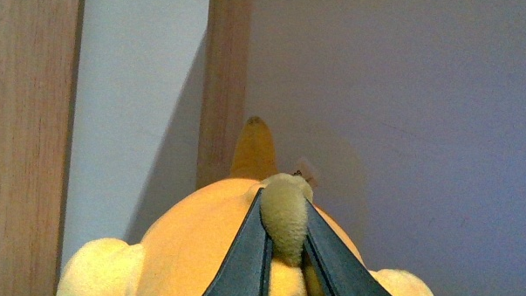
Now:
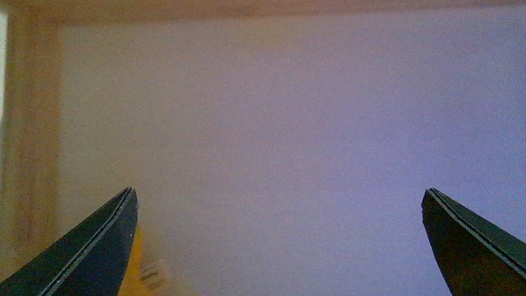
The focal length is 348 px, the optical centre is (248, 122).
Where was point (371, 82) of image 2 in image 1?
out of view
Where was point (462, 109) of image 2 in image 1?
out of view
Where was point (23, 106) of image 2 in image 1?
[223, 30]
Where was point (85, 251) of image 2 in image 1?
on the gripper
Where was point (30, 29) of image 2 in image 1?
out of view
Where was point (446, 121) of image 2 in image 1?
out of view
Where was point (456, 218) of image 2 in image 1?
on the gripper
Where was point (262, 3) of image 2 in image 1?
out of view
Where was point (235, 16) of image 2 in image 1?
out of view
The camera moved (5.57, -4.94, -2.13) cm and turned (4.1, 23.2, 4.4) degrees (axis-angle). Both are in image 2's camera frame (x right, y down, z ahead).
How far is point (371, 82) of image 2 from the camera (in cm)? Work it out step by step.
In image 1: out of view, so can't triangulate
Depth ≈ 40.7 cm
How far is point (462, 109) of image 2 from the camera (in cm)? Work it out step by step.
In image 1: out of view, so can't triangulate
Depth ≈ 40.1 cm
